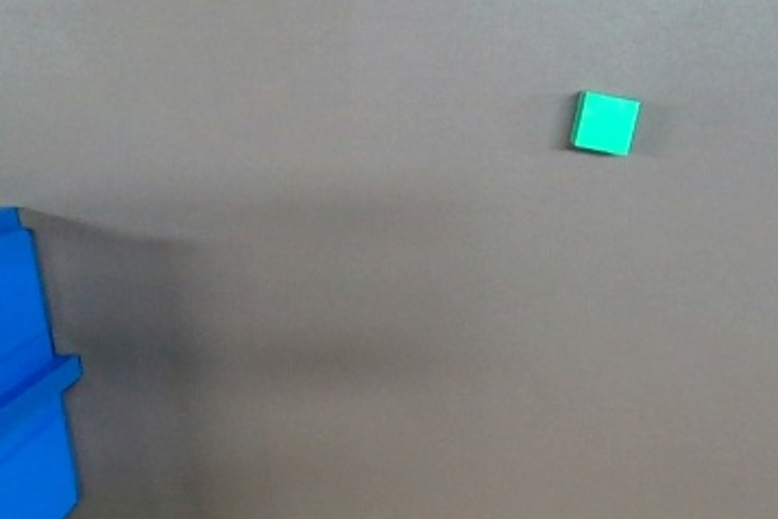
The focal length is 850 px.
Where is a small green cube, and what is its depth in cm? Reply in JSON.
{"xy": [602, 127], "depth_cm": 54.5}
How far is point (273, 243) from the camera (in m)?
0.611
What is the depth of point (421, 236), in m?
0.603
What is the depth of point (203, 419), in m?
0.660
